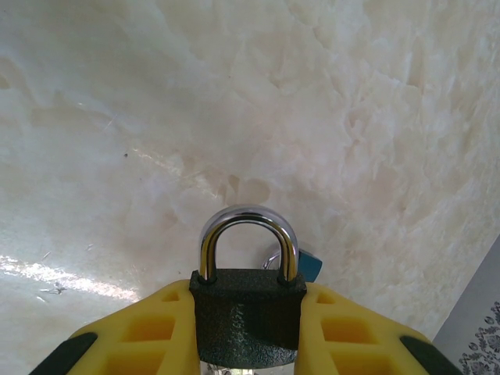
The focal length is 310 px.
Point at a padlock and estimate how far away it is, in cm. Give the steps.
Position in the image: (247, 308)
Opposite edges: (190, 287), (305, 287)
Size in pixels = 305 − 190 = 115 px
True size ≈ 3.2 cm
Depth = focal length × true size ÷ size in pixels = 310 × 3.2 ÷ 115 = 8.6 cm
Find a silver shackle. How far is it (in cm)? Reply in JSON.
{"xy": [259, 215], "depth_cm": 7.8}
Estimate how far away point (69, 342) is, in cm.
6.1
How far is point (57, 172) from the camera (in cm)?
14.8
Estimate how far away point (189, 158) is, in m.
0.184
